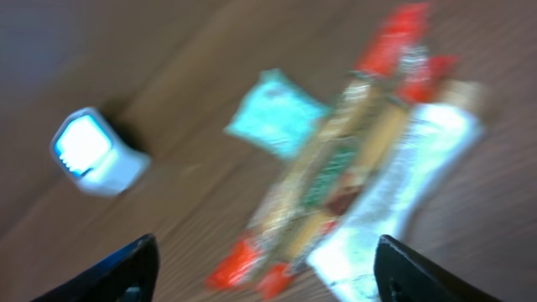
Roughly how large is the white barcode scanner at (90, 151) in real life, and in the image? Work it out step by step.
True size ≈ 14.4 cm
Edge pixels: (61, 125), (129, 186)
Size in the image = sqrt((129 - 61)^2 + (186 - 125)^2) = 91 px
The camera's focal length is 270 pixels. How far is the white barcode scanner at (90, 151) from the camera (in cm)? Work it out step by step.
Depth = focal length * true size / size in the image = 270 * 14.4 / 91 = 42.7 cm
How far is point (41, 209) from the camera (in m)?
0.621
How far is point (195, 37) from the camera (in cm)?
45.8
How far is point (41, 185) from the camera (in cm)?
61.8
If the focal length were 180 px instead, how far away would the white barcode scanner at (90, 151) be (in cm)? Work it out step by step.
Depth = focal length * true size / size in the image = 180 * 14.4 / 91 = 28.5 cm
